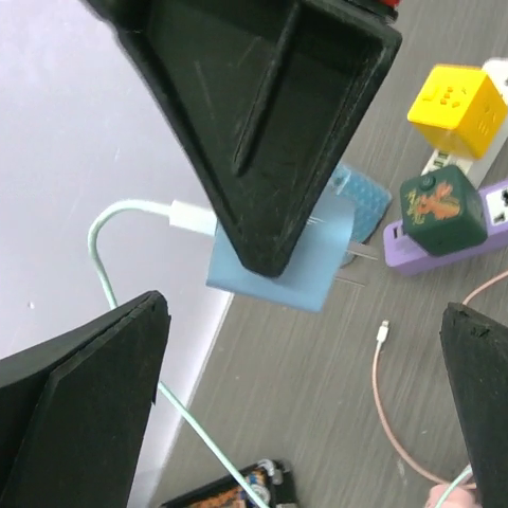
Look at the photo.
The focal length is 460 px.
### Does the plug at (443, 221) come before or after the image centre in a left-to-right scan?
after

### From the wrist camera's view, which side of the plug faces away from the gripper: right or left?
right

